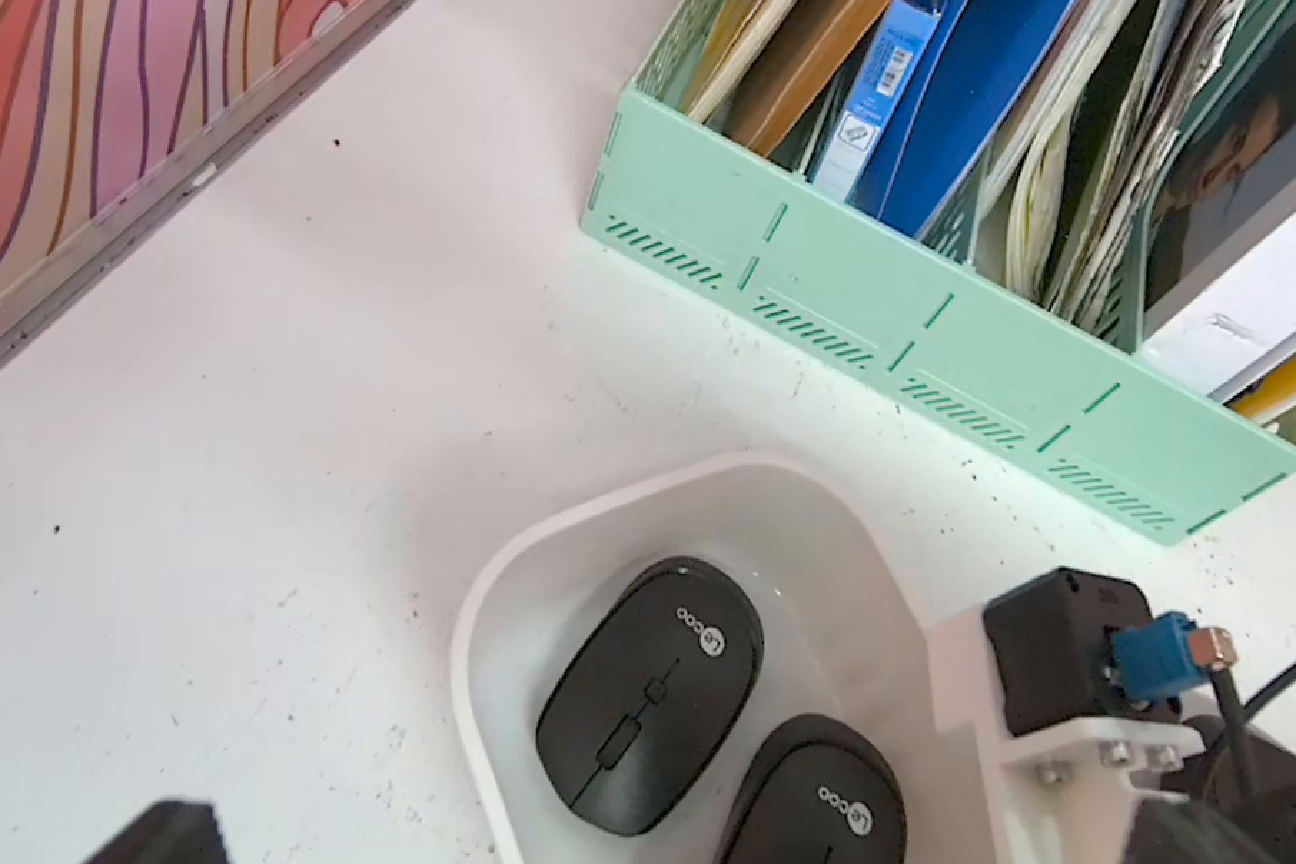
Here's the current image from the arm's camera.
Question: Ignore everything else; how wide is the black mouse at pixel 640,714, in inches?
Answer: 2.2in

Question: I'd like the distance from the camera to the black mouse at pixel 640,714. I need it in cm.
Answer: 32.7cm

